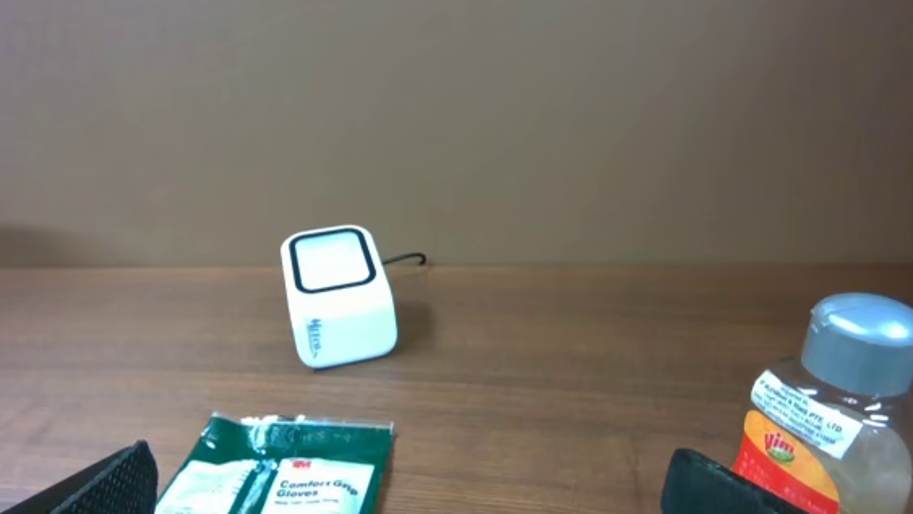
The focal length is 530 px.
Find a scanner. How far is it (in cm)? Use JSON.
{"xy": [338, 295], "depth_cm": 45.1}
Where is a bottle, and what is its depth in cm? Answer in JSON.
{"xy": [835, 420], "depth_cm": 20.2}
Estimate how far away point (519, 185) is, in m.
0.586
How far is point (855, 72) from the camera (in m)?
0.484
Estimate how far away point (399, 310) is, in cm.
54.5
